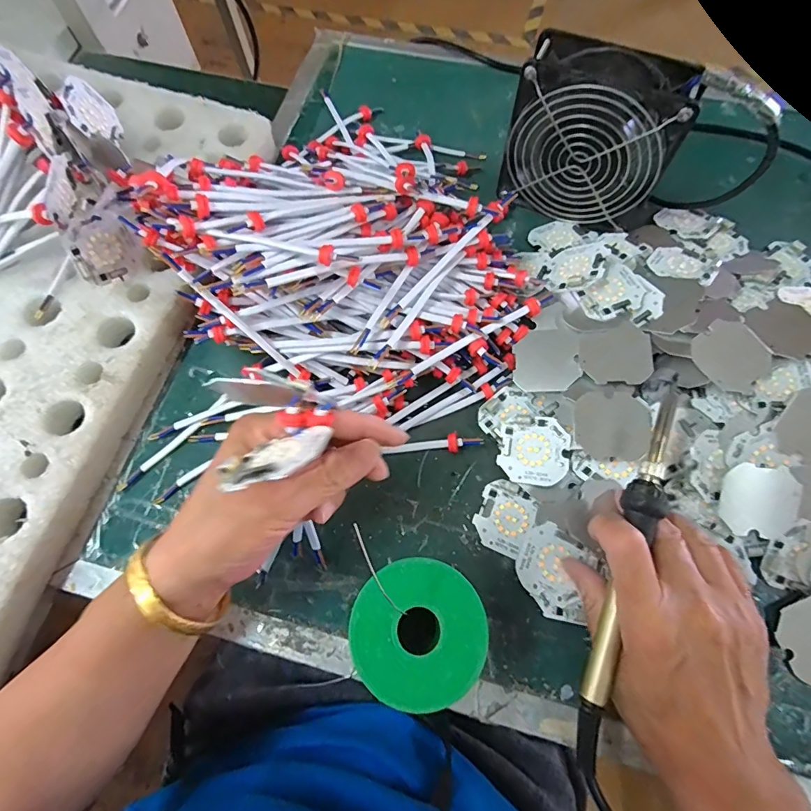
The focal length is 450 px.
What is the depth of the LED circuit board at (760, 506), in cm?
28.9
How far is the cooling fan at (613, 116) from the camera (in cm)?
35.3
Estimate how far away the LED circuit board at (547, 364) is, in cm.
32.7
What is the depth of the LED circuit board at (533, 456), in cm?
31.2
